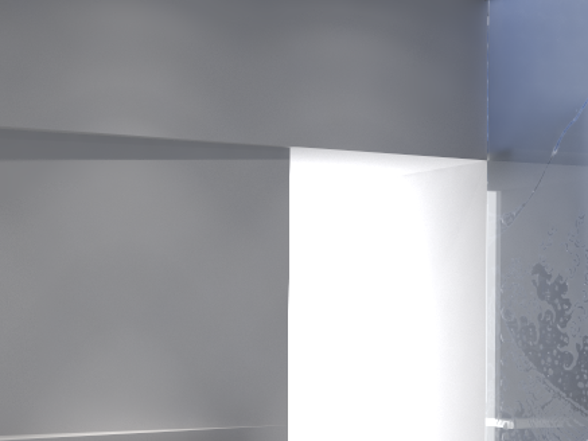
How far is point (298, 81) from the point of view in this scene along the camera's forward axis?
479cm

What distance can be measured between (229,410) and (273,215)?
79 centimetres

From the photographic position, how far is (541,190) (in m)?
4.91

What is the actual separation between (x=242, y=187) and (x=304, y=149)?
0.34 m

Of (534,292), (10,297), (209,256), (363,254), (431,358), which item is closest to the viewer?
(10,297)

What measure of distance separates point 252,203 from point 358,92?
0.66m

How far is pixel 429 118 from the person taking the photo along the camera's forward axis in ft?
16.8

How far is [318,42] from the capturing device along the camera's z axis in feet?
15.9

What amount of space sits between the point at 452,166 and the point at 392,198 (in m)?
0.50

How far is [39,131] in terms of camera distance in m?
4.28

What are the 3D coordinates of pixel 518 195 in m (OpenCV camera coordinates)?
(0.91, -0.10, 5.03)

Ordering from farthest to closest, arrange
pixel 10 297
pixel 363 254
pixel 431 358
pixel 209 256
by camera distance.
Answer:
pixel 363 254 → pixel 431 358 → pixel 209 256 → pixel 10 297

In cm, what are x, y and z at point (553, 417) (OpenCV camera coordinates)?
(101, 78, 478)

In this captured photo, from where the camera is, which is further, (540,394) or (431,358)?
(431,358)

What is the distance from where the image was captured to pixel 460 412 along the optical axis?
5.33 m

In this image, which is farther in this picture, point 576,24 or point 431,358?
point 431,358

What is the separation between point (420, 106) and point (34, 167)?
1693 mm

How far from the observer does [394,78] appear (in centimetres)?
503

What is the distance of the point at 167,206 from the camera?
14.8 ft

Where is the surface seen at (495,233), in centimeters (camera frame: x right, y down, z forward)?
(84, 6, 515)

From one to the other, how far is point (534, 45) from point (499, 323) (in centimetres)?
114

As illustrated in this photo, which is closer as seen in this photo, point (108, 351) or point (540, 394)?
point (108, 351)

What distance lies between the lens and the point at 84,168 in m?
4.36
